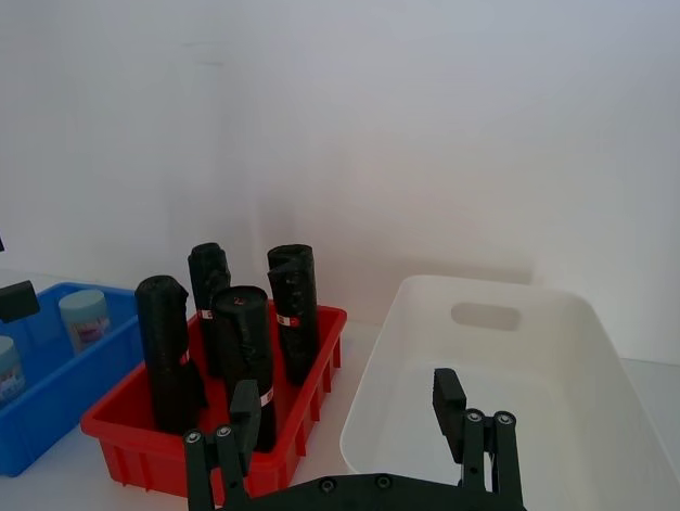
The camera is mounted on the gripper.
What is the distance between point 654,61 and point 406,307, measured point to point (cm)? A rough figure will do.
approximately 35 centimeters

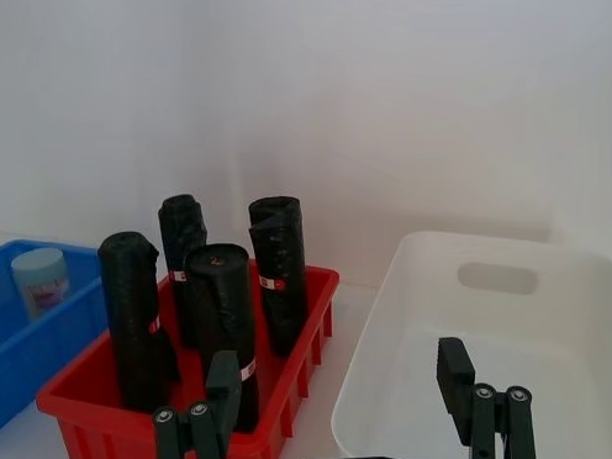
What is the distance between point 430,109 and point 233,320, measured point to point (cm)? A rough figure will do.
approximately 31 centimeters

